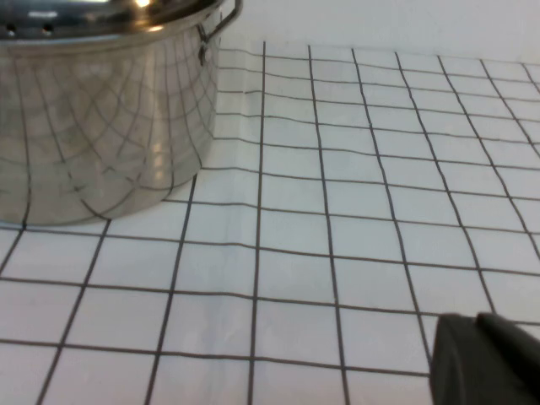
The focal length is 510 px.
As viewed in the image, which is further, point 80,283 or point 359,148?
point 359,148

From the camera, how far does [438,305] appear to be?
1.026 feet

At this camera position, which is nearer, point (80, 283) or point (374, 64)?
point (80, 283)

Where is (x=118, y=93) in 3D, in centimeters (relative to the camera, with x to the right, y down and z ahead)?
(-7.9, -6.3, 27.1)

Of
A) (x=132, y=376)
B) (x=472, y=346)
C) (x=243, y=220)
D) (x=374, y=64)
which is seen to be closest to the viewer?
(x=472, y=346)

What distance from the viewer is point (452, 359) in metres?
0.102

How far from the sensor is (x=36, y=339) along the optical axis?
0.874 feet

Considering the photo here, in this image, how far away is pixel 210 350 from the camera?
0.892 ft

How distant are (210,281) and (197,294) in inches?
0.50

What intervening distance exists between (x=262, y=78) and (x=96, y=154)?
0.233m

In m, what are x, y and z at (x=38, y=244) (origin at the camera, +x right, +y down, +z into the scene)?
(-0.139, 0.019, 0.312)

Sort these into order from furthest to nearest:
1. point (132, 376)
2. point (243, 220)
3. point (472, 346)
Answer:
1. point (243, 220)
2. point (132, 376)
3. point (472, 346)

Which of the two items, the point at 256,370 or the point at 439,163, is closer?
the point at 256,370

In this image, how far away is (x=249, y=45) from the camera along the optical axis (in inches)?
20.84

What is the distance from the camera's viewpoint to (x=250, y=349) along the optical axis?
275 mm

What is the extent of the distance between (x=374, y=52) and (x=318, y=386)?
1.292ft

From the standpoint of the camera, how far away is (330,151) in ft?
1.362

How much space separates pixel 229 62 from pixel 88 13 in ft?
0.909

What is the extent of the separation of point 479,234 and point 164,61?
24.2 cm

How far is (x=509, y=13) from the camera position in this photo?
1.717ft

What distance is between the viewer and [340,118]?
45.2 cm

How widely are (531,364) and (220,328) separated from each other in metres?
0.207

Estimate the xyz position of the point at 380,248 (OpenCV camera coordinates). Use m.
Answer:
(0.075, 0.023, 0.342)
